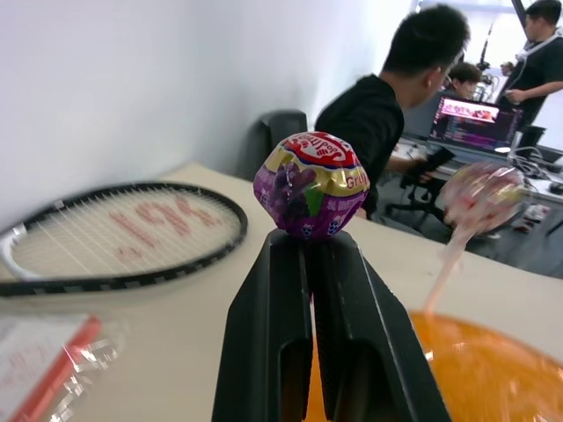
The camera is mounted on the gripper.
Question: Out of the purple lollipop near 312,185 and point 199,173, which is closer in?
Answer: the purple lollipop near 312,185

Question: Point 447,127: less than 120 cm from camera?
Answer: no

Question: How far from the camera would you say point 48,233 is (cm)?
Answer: 45.5 cm

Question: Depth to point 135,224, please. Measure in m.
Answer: 0.520 m

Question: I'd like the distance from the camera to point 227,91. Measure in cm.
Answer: 82.9 cm

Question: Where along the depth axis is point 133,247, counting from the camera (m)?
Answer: 0.468 m

